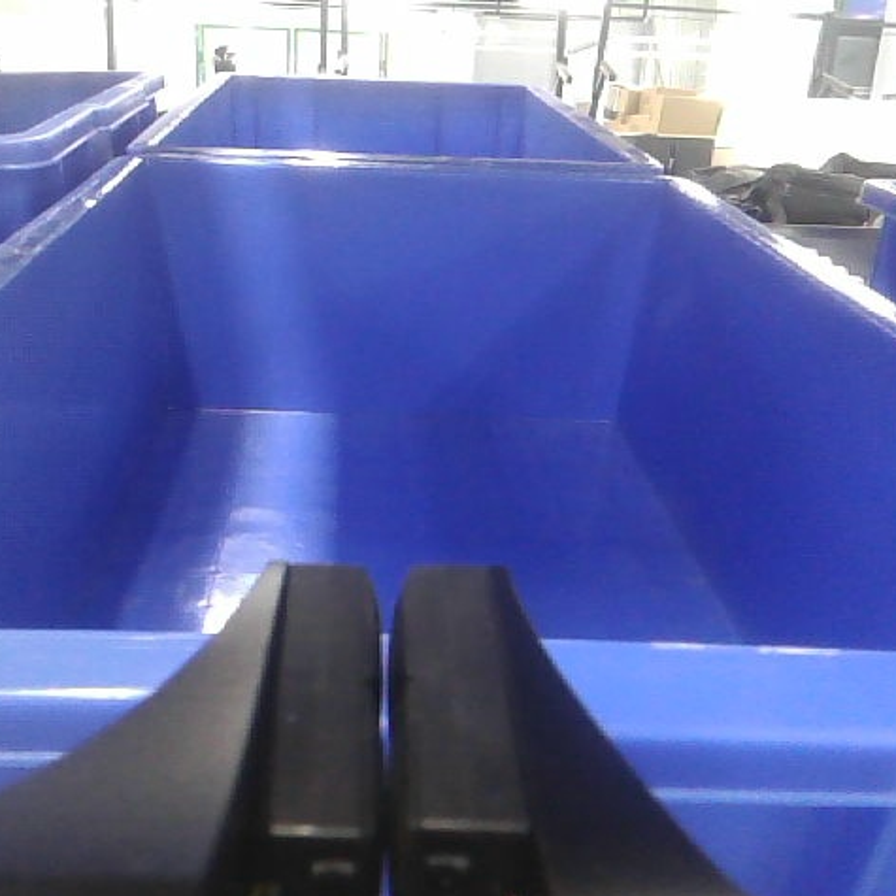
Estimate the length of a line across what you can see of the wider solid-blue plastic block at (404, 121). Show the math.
Physical size ≈ 33.5 cm
Edges: (168, 113), (605, 128)
Apparent size = √((605 - 168)² + (128 - 113)²) = 437 px
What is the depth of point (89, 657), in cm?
14.6
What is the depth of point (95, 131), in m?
0.552
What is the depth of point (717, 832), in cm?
15.8
